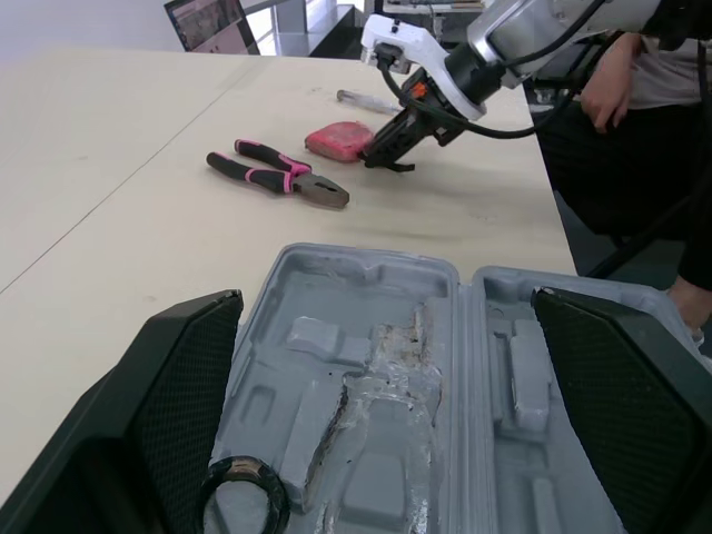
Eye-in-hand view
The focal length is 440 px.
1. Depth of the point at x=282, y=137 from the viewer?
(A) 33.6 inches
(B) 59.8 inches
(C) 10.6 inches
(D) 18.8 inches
(D)
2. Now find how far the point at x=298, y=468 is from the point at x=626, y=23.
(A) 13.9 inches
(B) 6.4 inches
(A)
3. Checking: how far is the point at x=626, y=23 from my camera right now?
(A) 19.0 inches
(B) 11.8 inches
(B)
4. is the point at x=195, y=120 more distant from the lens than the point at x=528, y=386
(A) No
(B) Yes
(B)
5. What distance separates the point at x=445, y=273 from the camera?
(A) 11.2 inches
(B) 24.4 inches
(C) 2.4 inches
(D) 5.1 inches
(A)
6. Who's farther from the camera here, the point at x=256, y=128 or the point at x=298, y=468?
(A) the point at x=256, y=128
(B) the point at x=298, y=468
(A)
